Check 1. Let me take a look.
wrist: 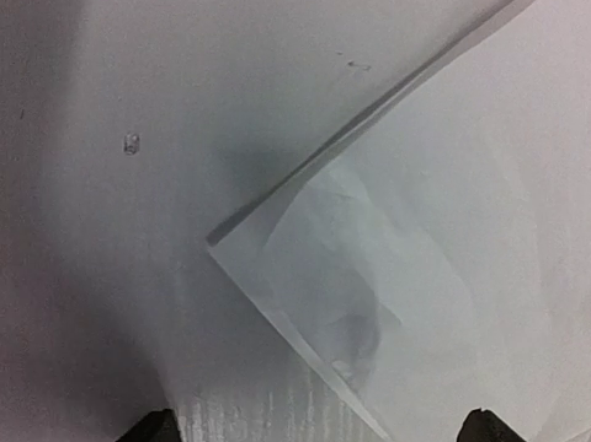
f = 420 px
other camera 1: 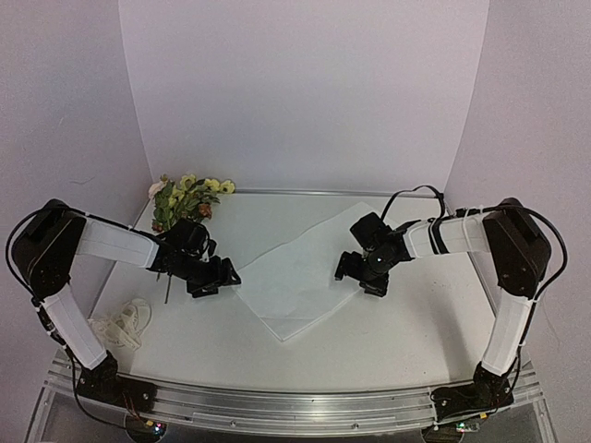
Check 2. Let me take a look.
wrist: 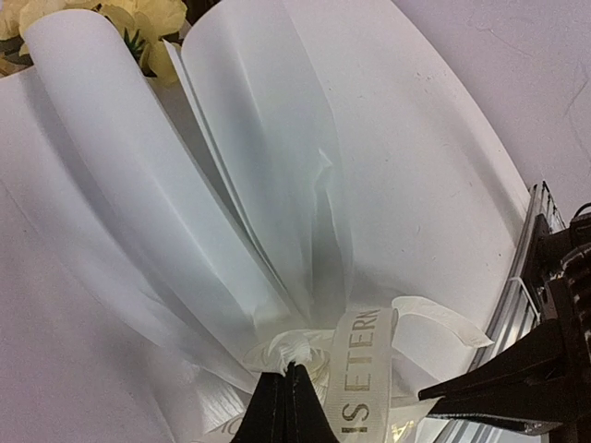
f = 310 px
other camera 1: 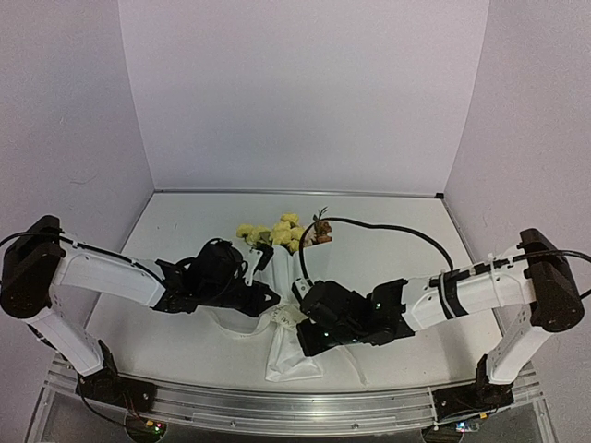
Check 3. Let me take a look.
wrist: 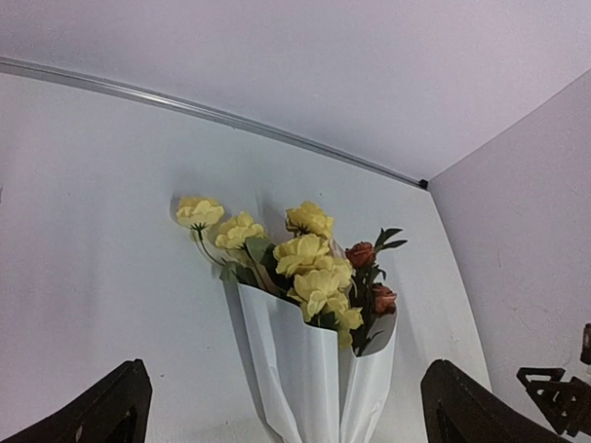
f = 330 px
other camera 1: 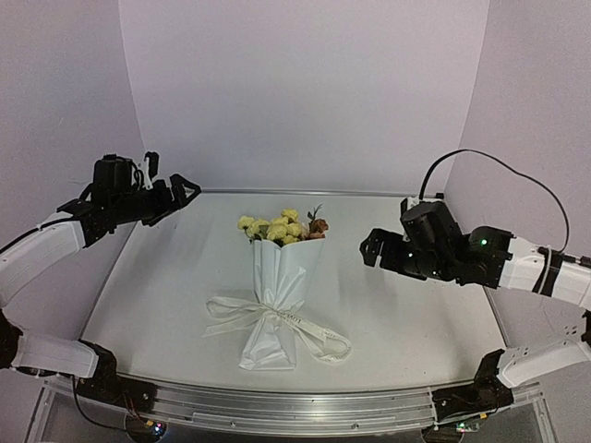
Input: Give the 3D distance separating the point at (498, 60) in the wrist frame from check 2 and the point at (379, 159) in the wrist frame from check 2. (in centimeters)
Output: 40.3
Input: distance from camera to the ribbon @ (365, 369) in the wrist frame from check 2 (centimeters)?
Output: 9.1
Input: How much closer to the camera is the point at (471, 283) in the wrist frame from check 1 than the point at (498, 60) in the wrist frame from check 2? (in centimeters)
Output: 29.1
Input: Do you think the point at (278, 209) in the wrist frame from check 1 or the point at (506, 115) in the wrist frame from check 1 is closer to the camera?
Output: point at (278, 209) in the wrist frame from check 1
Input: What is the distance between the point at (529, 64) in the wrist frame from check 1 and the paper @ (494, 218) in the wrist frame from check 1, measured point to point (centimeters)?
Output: 6.9
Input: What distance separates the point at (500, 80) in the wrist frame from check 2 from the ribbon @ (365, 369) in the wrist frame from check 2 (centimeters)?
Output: 59.4
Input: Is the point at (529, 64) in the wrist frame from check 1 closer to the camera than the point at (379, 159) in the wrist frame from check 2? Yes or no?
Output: yes
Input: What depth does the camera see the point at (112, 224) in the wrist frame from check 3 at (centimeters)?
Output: 33.5
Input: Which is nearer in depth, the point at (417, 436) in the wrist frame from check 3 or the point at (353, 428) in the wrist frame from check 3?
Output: point at (353, 428) in the wrist frame from check 3
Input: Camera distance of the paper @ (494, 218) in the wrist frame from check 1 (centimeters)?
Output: 14.4
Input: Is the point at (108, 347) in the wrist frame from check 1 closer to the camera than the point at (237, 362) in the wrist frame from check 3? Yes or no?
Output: yes
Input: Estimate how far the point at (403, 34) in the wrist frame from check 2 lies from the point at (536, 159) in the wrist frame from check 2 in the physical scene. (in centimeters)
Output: 34.9
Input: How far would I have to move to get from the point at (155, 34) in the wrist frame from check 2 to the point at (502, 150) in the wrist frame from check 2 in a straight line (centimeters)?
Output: 57.0
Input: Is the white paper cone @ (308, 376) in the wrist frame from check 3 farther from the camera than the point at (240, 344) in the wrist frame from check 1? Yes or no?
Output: yes
